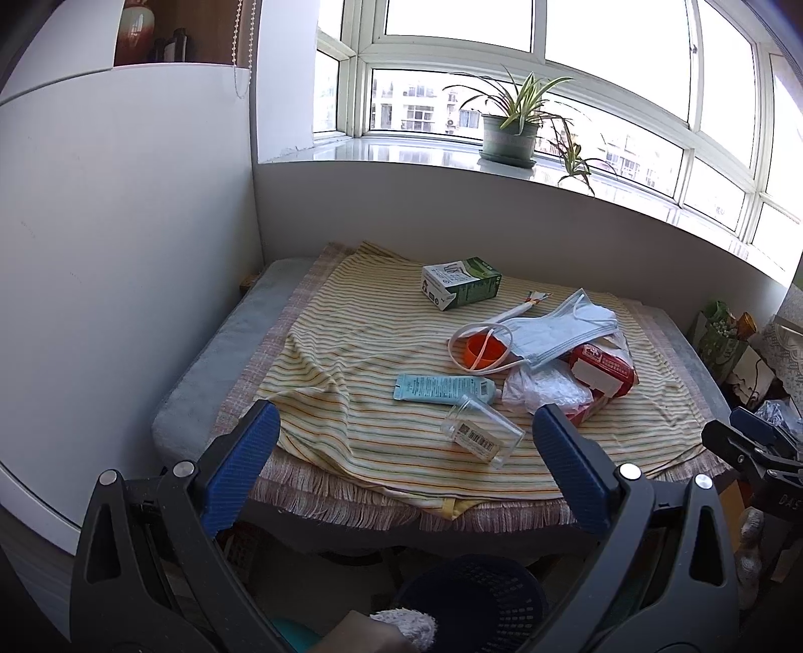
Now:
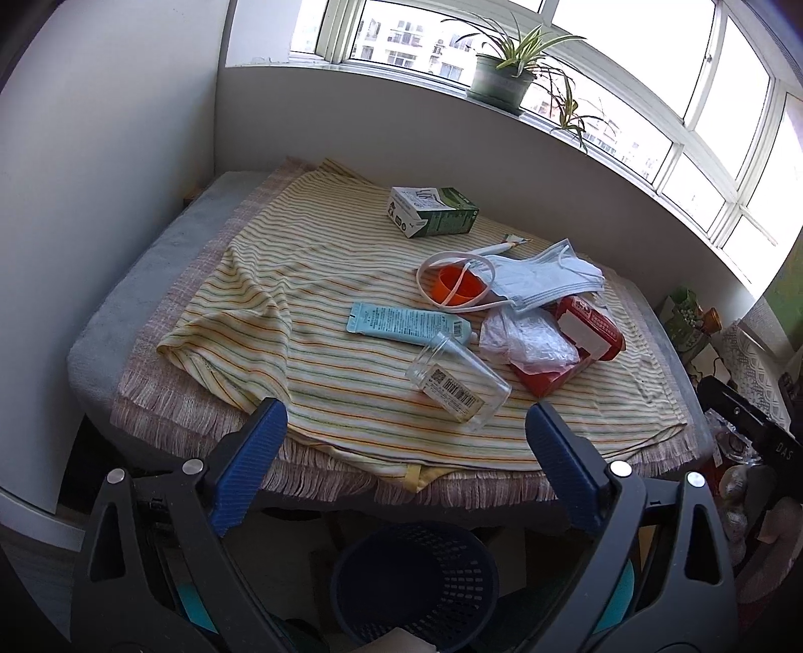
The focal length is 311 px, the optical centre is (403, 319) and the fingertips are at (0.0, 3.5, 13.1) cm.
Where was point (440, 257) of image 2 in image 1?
[467, 328]
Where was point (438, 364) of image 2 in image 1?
[464, 419]
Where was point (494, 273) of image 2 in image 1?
[513, 335]
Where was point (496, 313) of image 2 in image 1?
[516, 371]
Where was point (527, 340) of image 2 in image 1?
[541, 391]
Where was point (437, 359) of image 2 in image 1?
[464, 415]
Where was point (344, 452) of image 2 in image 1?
[394, 491]
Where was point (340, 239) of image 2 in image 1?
[383, 319]
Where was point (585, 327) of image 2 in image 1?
[596, 370]
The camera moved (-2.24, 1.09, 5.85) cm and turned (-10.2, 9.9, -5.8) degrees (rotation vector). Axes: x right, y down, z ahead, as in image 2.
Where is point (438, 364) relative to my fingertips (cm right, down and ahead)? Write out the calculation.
In image 1: (464, 419)
Lens distortion: small
With the camera's turn undone = (464, 419) rotated by (10.2, -9.9, 5.8) degrees = (401, 362)
Shift in x = 401 − 438 = -37 px
Pixels from centre = 401 − 403 = -2 px
Depth = (focal length × move right − pixels from centre × move ahead) ÷ shift = (311 × (-2.24) − (-2) × 5.85) ÷ (-37) = (-696.64 − (-11.7)) ÷ (-37) = -684.94 ÷ (-37) = 18.5 cm
Right of the camera = (x − centre x) × depth ÷ focal length = (438 − 403) × 18.5 ÷ 311 = 2.1 cm
Down from the camera = (y − centre y) × depth ÷ focal length = (364 − 319) × 18.5 ÷ 311 = 2.7 cm
Offset = (right, down, depth) − fingertips = (2.1, 2.7, 18.5) − (0.0, 3.5, 13.1) = (2.1, -0.8, 5.4) cm
Between the fingers? no
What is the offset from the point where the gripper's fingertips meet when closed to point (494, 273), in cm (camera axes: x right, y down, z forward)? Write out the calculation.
In image 1: (513, 335)
Lens distortion: small
With the camera's turn undone = (513, 335) rotated by (10.2, -9.9, 5.8) degrees = (456, 288)
Shift in x = 456 − 494 = -38 px
Pixels from centre = 456 − 403 = 53 px
Depth = (focal length × move right − pixels from centre × move ahead) ÷ shift = (311 × (-2.24) − 53 × 5.85) ÷ (-38) = (-696.64 − 310.05) ÷ (-38) = -1006.69 ÷ (-38) = 26.5 cm
Right of the camera ≈ 8.0 cm
Down from the camera ≈ -4.2 cm
Offset = (right, down, depth) − fingertips = (8.0, -4.2, 26.5) − (0.0, 3.5, 13.1) = (8.0, -7.7, 13.4) cm
Between the fingers? no
